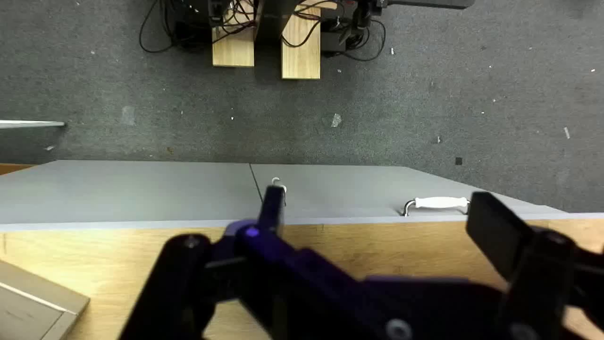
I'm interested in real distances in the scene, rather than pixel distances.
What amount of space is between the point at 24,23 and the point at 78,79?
21.4 centimetres

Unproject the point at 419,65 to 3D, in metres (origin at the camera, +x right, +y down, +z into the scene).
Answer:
(0.450, -0.413, 1.346)

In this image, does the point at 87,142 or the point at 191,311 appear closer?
the point at 191,311

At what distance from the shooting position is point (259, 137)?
4.121 feet

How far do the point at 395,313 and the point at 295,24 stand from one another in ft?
3.840

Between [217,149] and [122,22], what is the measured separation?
0.504 metres

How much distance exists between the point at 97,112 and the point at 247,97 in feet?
1.619

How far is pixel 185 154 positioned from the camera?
121.2 cm

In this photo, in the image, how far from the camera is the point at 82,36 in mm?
1106

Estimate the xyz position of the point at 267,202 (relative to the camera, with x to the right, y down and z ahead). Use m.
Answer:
(-0.014, 0.012, 0.137)

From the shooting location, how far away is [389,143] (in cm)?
136.0

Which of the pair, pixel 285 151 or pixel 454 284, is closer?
pixel 454 284

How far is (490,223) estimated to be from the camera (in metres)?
0.141

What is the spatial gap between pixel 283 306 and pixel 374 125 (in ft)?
4.235

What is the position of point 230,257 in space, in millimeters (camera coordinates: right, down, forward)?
(-24, 28, 113)

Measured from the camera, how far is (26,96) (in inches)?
43.11

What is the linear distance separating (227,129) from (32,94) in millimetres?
609

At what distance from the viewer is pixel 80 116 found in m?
1.133

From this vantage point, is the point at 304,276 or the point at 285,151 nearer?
the point at 304,276

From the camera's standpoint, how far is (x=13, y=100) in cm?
109.0

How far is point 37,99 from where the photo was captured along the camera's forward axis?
3.615ft
